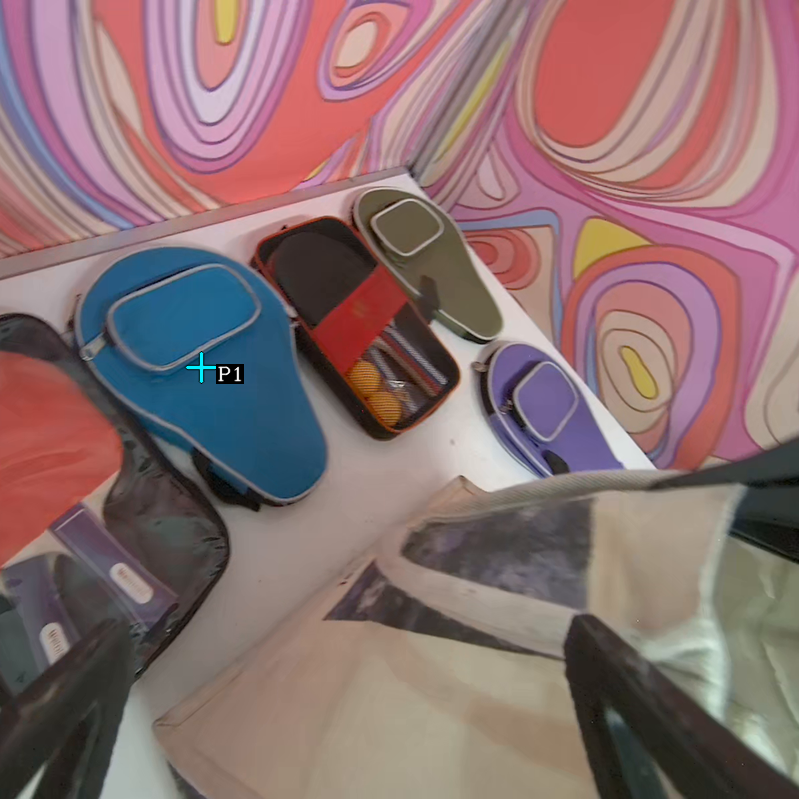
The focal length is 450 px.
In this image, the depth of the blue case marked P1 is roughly 43.1 cm.
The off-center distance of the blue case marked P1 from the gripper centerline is 13.8 cm to the left.
